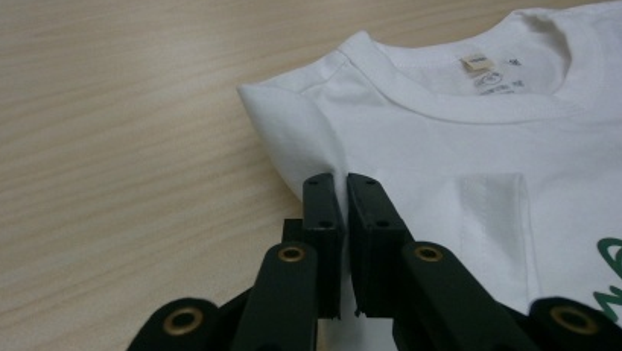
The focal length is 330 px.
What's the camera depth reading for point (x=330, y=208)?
Roughly 85 mm from the viewpoint.
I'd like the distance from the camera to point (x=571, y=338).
Point (x=571, y=338) sits about 51 mm away.
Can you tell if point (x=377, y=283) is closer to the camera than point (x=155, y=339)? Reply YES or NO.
NO
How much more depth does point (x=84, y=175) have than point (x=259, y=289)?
Depth difference is 78 mm.
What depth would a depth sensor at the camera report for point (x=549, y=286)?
Point (x=549, y=286) sits about 95 mm away.
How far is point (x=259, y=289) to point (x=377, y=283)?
About 30 mm, straight-line.
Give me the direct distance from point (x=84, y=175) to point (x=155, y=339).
Approximately 115 mm.
